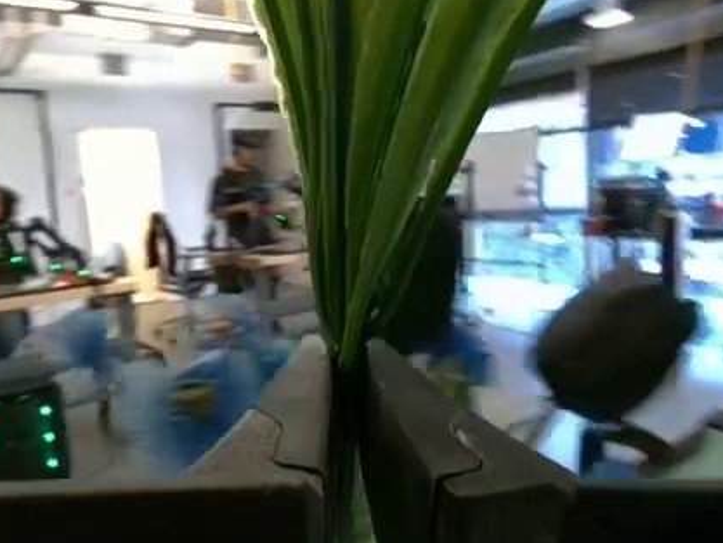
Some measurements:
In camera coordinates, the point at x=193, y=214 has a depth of 430.3 cm.
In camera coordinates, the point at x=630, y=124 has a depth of 460.1 cm.
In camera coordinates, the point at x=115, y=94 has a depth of 396.7 cm.
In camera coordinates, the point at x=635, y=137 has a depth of 458.6 cm.
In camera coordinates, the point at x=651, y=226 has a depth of 415.2 cm.
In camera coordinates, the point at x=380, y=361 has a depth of 9.3 cm.
